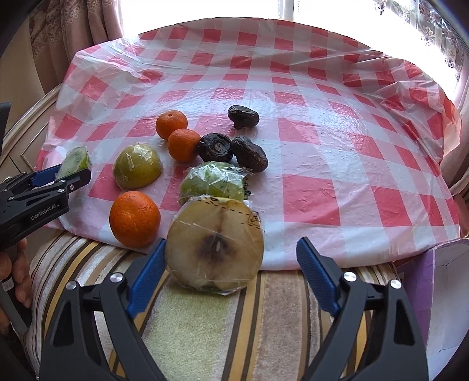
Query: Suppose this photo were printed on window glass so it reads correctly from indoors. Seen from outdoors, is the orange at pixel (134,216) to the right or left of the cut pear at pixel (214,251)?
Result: right
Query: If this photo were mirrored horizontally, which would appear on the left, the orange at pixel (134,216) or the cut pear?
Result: the cut pear
